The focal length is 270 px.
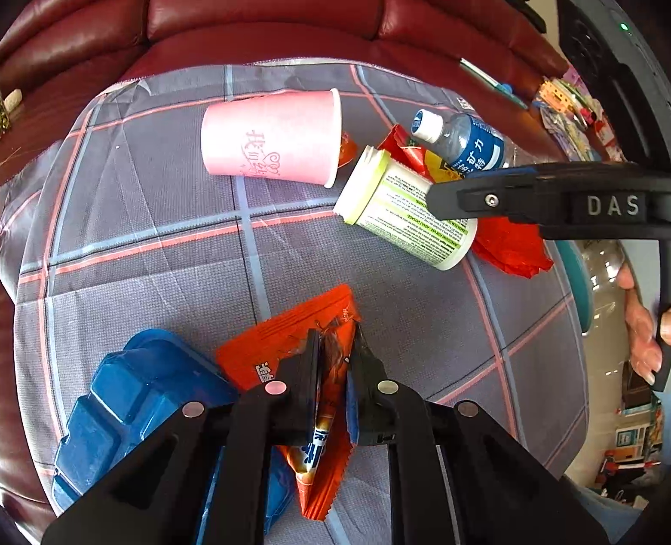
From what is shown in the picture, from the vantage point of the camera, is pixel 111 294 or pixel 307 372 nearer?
pixel 307 372

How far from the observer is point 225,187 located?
0.172 metres

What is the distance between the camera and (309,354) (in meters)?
0.096

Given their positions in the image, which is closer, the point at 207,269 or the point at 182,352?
the point at 182,352

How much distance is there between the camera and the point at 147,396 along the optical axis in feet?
0.255

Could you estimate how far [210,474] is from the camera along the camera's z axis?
0.172 ft

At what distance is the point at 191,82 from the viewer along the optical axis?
208 mm

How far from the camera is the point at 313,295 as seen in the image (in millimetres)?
160

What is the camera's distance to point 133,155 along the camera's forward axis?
0.526ft

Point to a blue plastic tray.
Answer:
(136,405)

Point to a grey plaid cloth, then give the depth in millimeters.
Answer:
[161,250], 143 millimeters

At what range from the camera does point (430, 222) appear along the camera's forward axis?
0.150 metres

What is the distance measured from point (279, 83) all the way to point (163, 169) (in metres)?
0.166

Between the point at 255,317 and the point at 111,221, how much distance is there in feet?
0.433

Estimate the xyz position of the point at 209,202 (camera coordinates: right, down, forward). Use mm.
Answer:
(-87, -49, 164)

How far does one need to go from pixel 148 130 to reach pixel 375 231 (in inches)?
8.83

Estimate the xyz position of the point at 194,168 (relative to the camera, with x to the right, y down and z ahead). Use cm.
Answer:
(-10.8, -8.0, 17.1)

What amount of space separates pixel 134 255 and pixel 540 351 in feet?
1.159

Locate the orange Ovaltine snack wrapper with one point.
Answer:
(286, 336)

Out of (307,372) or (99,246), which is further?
(99,246)
